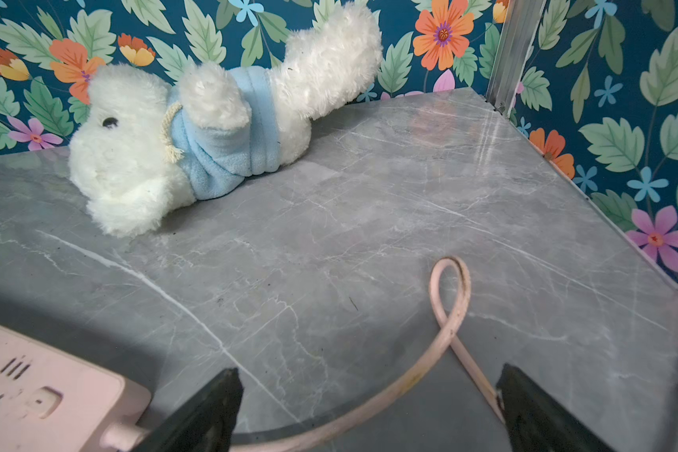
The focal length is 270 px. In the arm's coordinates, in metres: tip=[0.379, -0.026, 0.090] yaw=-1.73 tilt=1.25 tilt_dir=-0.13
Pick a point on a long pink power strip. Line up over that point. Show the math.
Long pink power strip: pixel (55, 411)
Where the gripper would land: (373, 431)
Offset right in the picture ~ -0.174 m
Offset up in the picture ~ 0.004 m
Picture right, in the arm's axes = (cos(yaw), sin(yaw)) = (cos(-1.73), sin(-1.73)) = (-0.159, -0.987)
Picture up, in the arm's axes = (-sin(yaw), cos(yaw)) = (0.987, -0.159)
Move = offset right * picture right + offset up * picture up = -0.174 * (-0.159, -0.987) + 0.004 * (0.987, -0.159) = (0.032, 0.171) m
Target = tip + move = (0.379, -0.026) + (0.032, 0.171) = (0.411, 0.145) m
Distance to move = sqrt(0.032**2 + 0.171**2) = 0.174 m
Lined up to begin with (within 0.02 m)? 0.174 >= 0.02, so no
